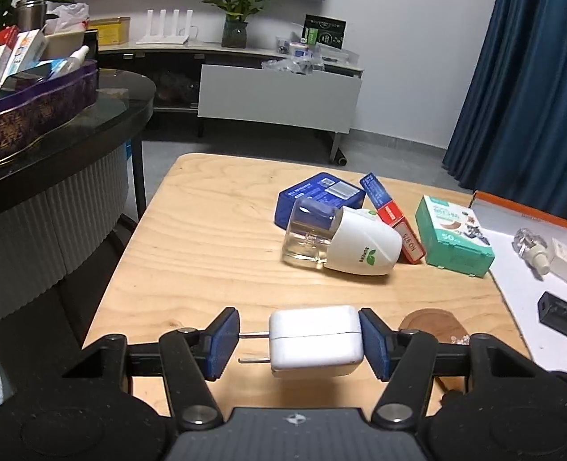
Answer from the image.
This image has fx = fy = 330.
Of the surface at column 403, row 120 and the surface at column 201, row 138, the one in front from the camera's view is the surface at column 201, row 138.
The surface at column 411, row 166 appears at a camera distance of 163.3 cm.
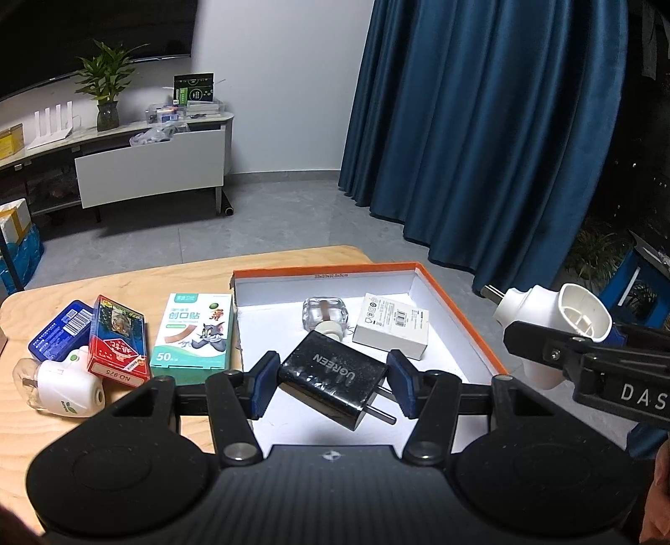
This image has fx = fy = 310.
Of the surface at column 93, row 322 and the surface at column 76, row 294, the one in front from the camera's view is the surface at column 93, row 322.
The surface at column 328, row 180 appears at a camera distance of 183.6 cm.
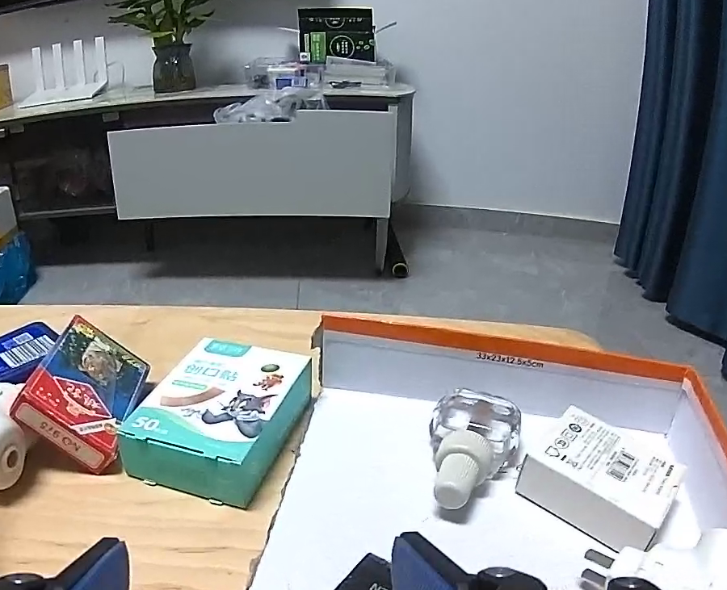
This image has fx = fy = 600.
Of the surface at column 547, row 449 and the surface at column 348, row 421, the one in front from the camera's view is the surface at column 547, row 449.
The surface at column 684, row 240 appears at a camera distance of 140.2 cm.
